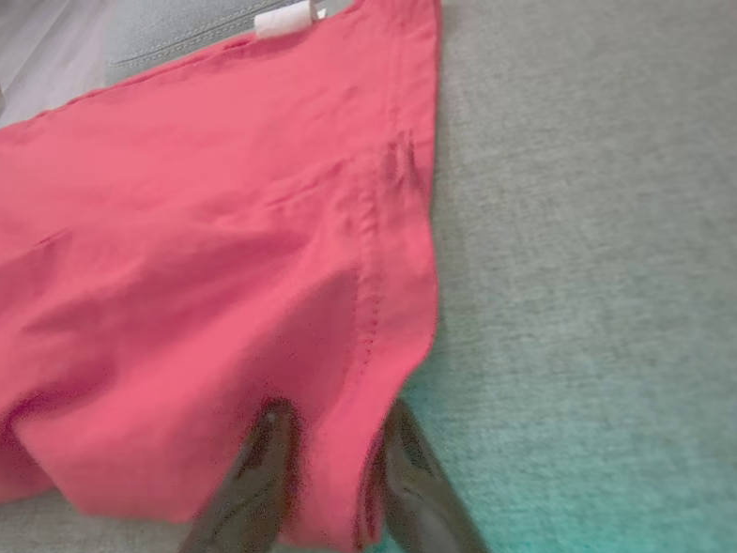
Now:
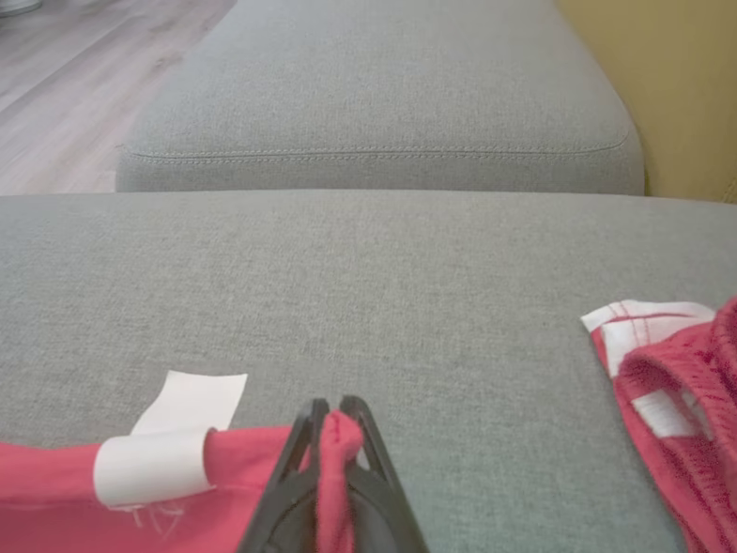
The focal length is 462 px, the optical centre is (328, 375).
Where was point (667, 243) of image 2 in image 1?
out of view
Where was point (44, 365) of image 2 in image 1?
hidden
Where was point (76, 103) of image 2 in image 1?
[51, 89]
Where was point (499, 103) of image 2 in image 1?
out of view
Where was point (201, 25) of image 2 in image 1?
out of view
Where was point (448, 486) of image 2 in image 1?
[648, 170]
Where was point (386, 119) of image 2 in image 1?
out of view
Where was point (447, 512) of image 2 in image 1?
[660, 195]
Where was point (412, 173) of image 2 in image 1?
out of view
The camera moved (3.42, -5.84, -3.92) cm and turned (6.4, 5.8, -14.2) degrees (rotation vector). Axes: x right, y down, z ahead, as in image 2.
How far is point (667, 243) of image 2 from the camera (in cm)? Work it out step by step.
In image 1: out of view, so can't triangulate
Estimated depth ≈ 26.0 cm
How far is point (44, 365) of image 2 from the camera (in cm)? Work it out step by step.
In image 1: hidden, so can't triangulate
Estimated depth ≈ 21.0 cm
